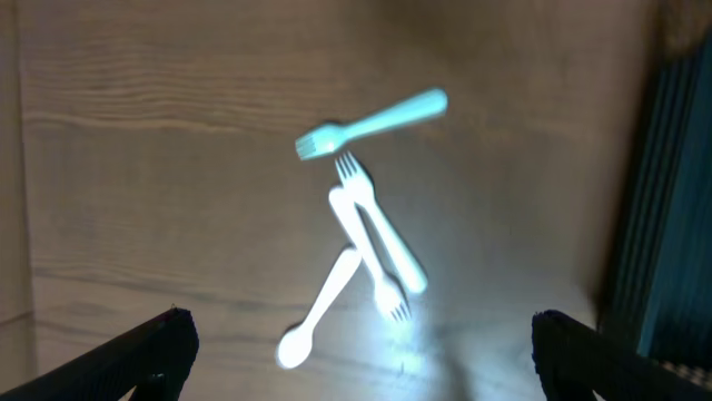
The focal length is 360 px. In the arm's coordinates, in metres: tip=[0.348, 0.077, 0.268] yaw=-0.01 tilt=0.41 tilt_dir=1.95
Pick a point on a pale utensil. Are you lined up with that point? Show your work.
Pale utensil: at (357, 182)
Where the gripper would land: (402, 213)
Gap right in the picture: about -0.046 m
Gap up in the picture: about 0.031 m
Picture right, in the arm's axes = (cos(yaw), sin(yaw)) = (cos(-0.01), sin(-0.01)) = (1.000, -0.010)
Picture up, in the arm's axes = (-sin(yaw), cos(yaw)) = (0.010, 1.000)
Move = gap right * picture right + gap up * picture up = -0.046 * (1.000, -0.010) + 0.031 * (0.010, 1.000) = (-0.046, 0.031) m
Goal = tip + move = (0.348, 0.077) + (-0.046, 0.031) = (0.302, 0.108) m
Length of the move = sqrt((-0.046)^2 + 0.031^2) = 0.055 m
Lined up (within 0.02 m)? 0.055 >= 0.02, so no
